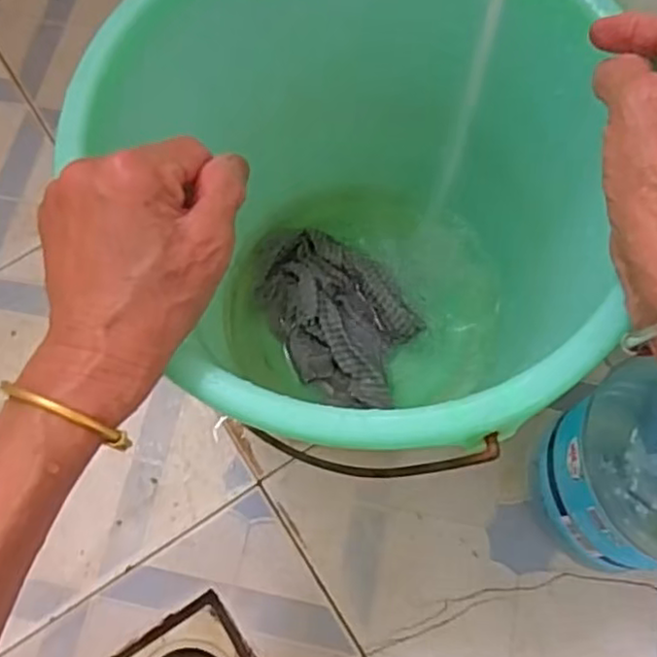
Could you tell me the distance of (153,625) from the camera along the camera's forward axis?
0.530 m

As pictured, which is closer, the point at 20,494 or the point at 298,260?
the point at 20,494

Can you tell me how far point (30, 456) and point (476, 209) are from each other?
0.409 meters

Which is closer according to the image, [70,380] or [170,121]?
[70,380]

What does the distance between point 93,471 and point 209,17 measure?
1.171 ft

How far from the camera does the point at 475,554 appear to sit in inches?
20.81

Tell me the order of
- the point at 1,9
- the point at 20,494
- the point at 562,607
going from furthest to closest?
the point at 1,9 > the point at 562,607 > the point at 20,494

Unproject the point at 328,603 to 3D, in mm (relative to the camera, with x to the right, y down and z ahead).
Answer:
(0, 208, 523)

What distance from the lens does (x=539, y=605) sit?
51.7 centimetres

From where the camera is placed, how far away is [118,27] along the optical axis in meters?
0.357

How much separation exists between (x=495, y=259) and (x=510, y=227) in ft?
0.101

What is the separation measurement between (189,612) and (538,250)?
1.269 feet

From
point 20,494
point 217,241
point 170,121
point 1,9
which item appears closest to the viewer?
point 20,494

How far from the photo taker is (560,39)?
1.252 feet

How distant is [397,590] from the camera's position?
526 millimetres

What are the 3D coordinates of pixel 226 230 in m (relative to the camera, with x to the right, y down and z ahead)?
(-0.042, -0.041, 0.283)

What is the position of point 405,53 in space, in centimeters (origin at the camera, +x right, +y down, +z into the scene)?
(5.8, -20.5, 50.6)

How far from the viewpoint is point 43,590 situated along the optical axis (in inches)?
21.07

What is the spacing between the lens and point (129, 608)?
0.534m

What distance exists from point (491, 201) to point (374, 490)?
0.249m

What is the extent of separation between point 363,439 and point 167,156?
0.142 metres

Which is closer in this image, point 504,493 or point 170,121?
point 170,121

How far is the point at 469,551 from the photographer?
530mm
